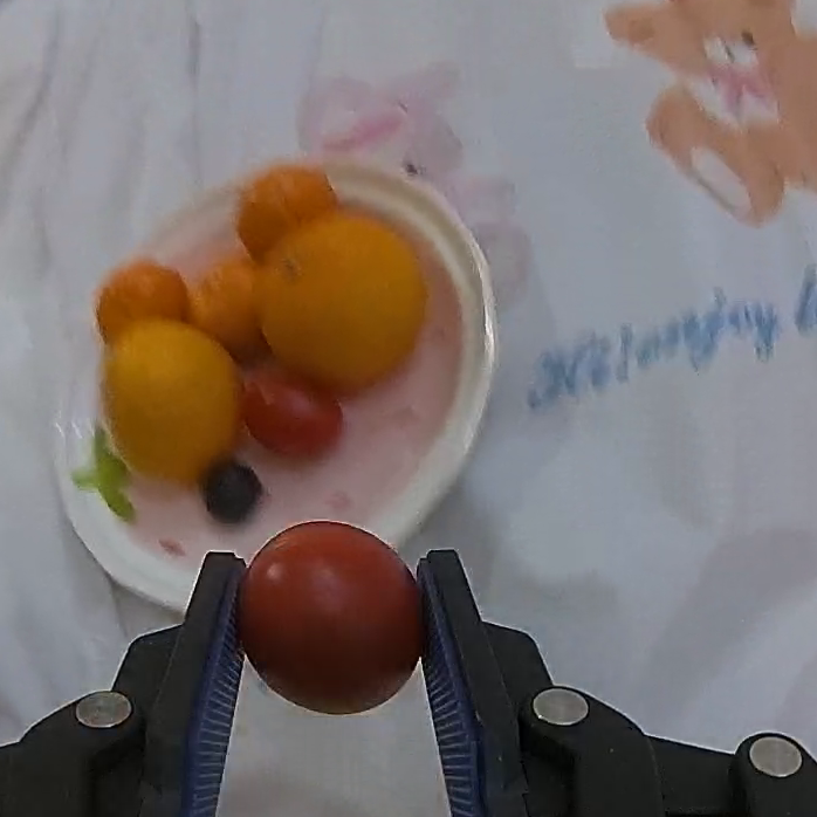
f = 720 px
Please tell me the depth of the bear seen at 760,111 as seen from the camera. ~23.3 centimeters
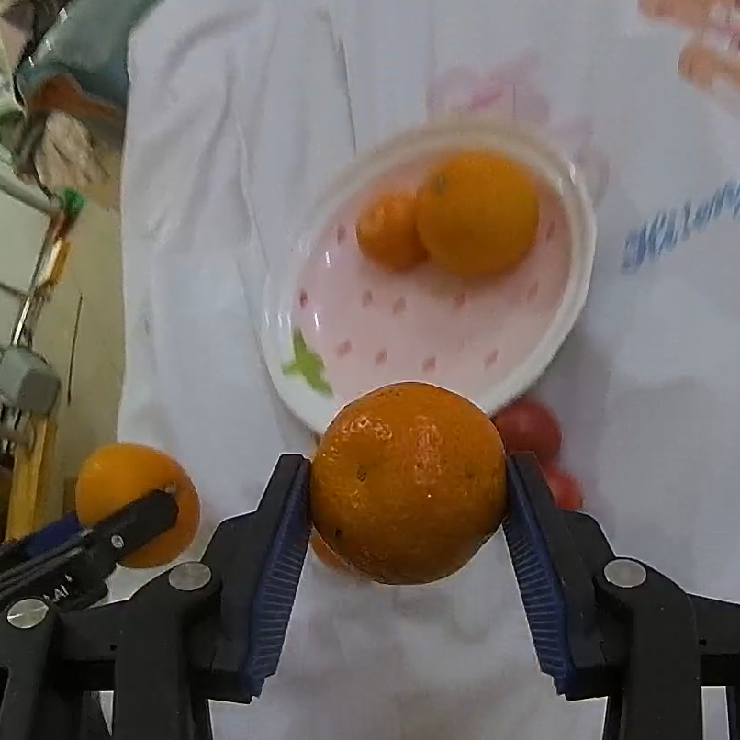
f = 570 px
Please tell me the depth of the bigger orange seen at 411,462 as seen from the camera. ~10.2 centimeters
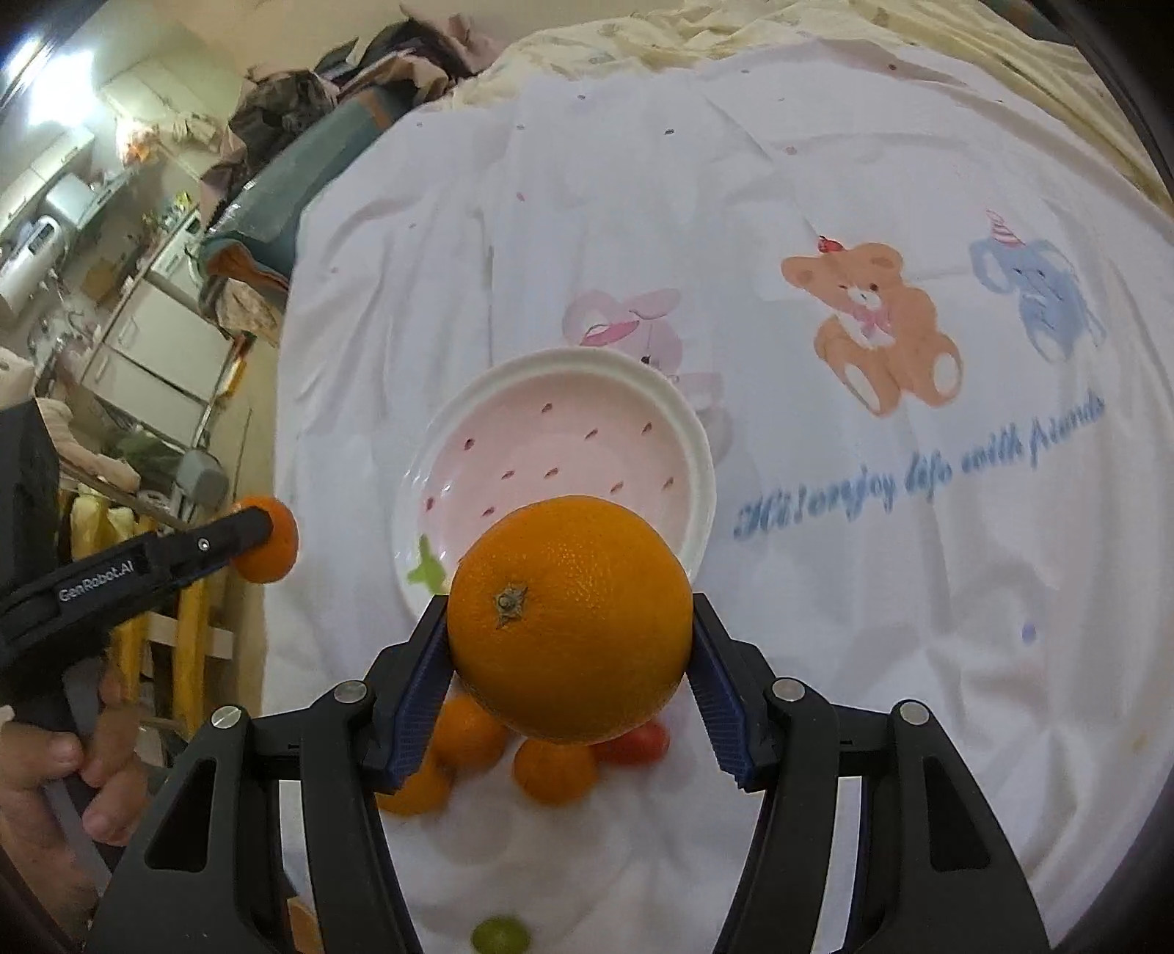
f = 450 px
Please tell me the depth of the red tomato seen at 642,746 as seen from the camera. ~18.4 centimeters
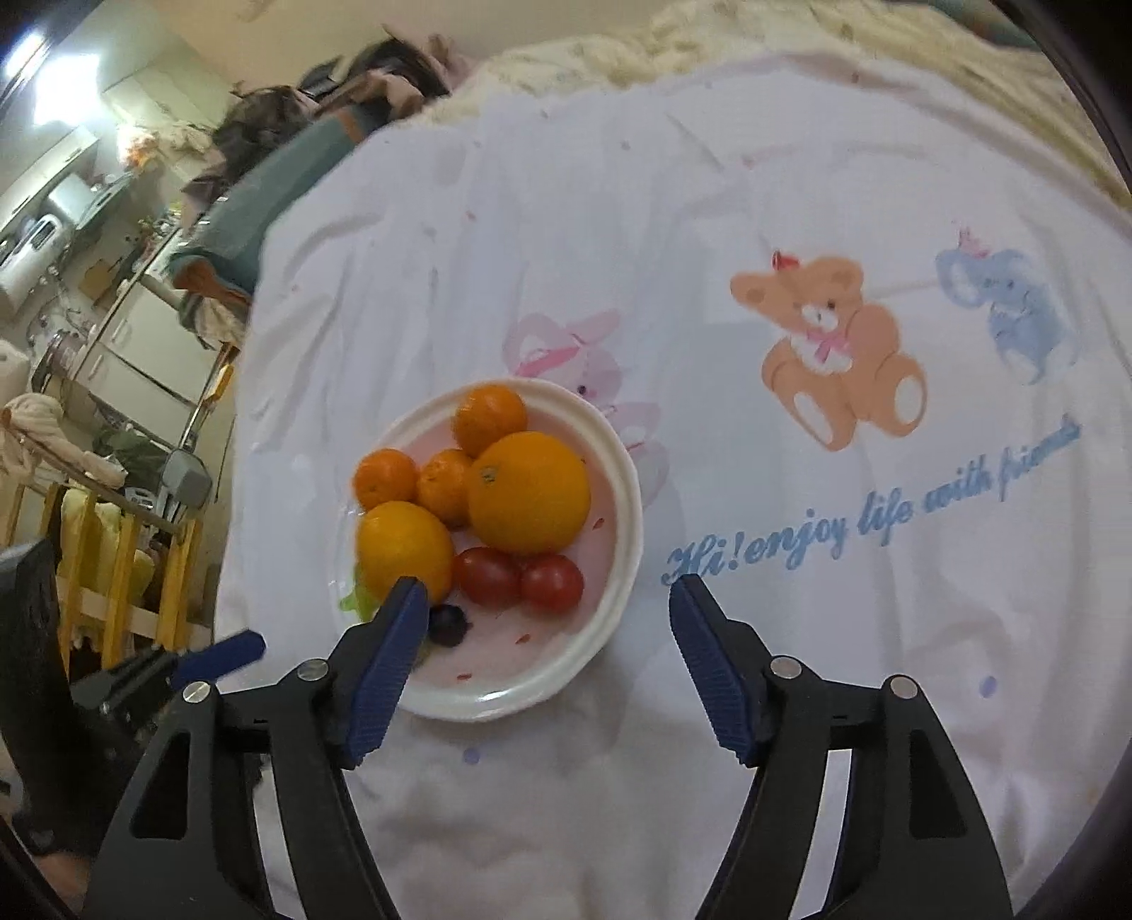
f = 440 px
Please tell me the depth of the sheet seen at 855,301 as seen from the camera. ~20.0 centimeters
